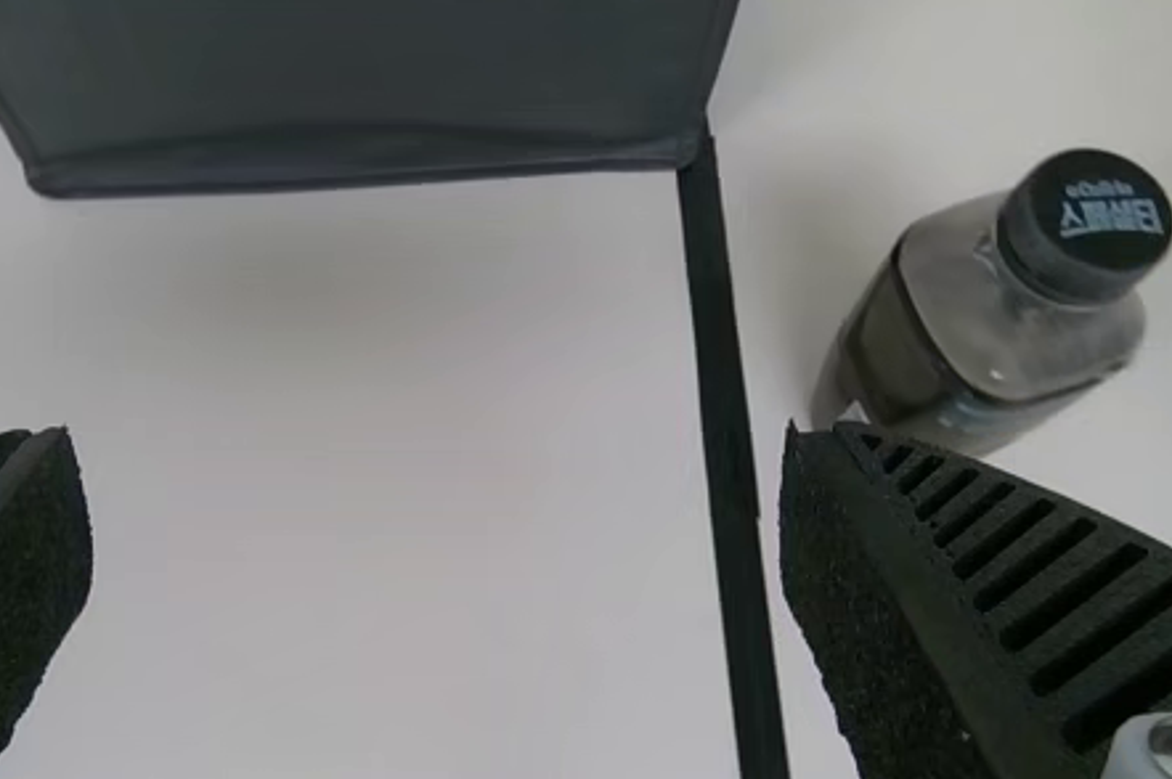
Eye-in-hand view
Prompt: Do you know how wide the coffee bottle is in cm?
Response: 6.7 cm.

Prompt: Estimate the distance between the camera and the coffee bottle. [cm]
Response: 29.3 cm.

